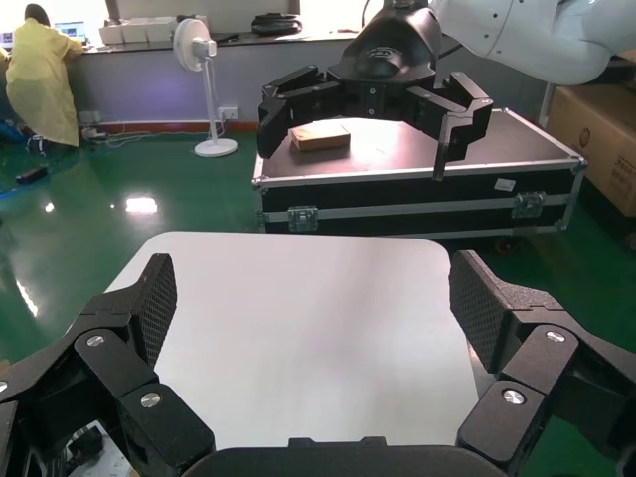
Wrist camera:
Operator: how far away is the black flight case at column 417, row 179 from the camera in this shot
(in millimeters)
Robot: The depth is 1690 millimeters.
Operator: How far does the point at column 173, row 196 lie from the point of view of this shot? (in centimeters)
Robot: I'd estimate 267.5 centimeters.
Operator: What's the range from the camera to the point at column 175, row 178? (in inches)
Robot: Estimated at 113.9 inches.
